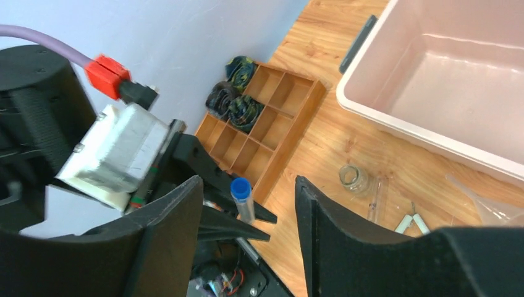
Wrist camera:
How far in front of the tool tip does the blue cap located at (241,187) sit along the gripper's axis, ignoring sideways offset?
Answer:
Approximately 1.1 cm.
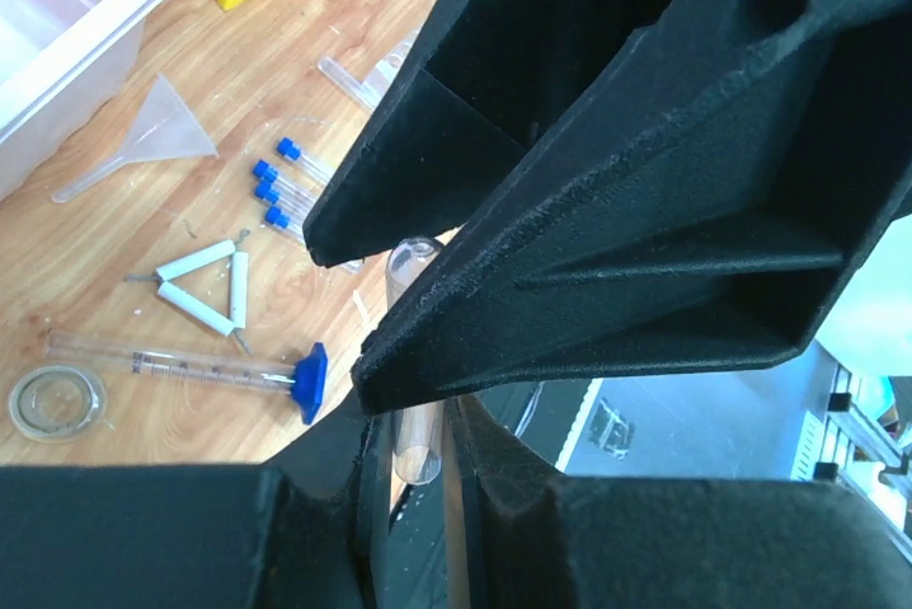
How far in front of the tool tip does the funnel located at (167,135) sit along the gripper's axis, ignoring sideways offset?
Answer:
Approximately 25.2 cm.
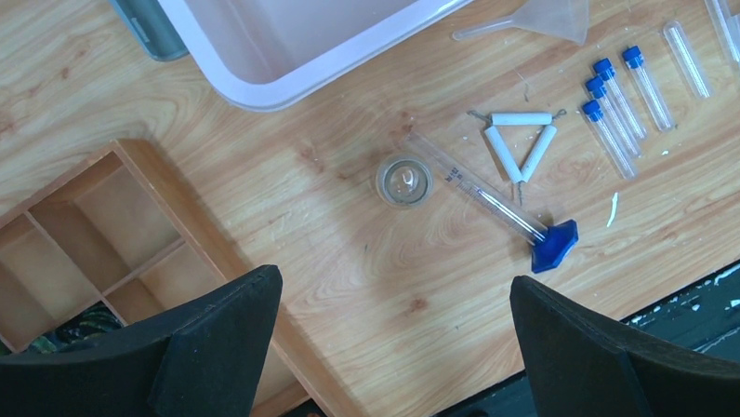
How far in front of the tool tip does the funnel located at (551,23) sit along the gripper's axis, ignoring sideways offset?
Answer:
Approximately 27.4 cm.
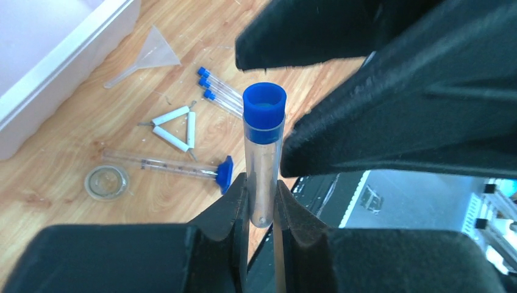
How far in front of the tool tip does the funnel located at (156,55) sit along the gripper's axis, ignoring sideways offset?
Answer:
Approximately 26.1 cm.
